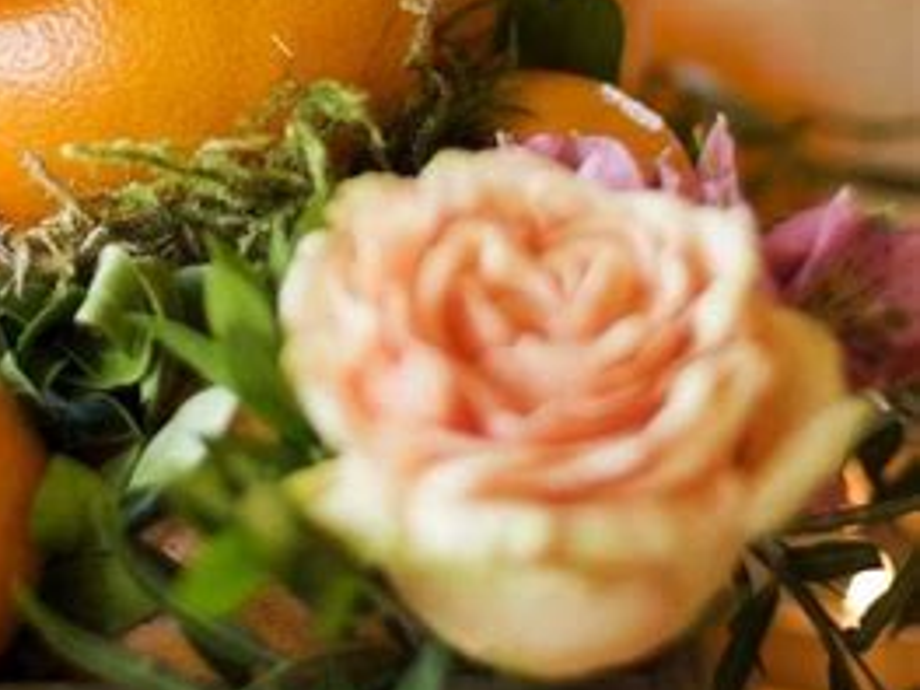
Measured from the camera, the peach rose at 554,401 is 72.0 centimeters away.
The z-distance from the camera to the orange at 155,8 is 78.1 centimeters.
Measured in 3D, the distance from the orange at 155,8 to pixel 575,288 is 8.7 centimeters.
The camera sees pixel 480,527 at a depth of 71.3 centimeters.
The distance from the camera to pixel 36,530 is 76.7 centimeters.
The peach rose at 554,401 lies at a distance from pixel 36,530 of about 8.9 centimeters.
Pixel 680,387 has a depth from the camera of 71.7 centimeters.
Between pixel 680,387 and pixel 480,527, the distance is 3.3 centimeters.
